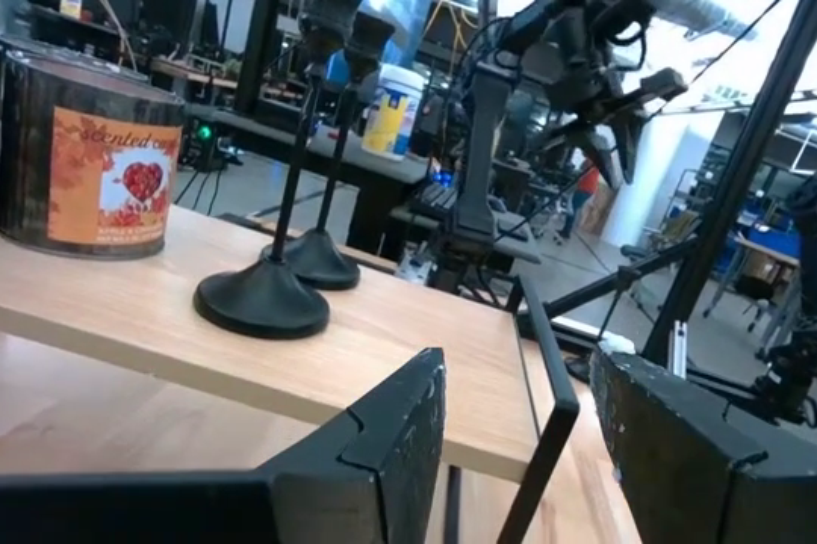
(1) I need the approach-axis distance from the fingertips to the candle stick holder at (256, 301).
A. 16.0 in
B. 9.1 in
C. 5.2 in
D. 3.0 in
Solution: C. 5.2 in
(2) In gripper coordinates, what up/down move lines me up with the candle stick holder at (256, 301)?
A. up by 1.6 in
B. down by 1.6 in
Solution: B. down by 1.6 in
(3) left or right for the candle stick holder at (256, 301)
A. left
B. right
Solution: A. left
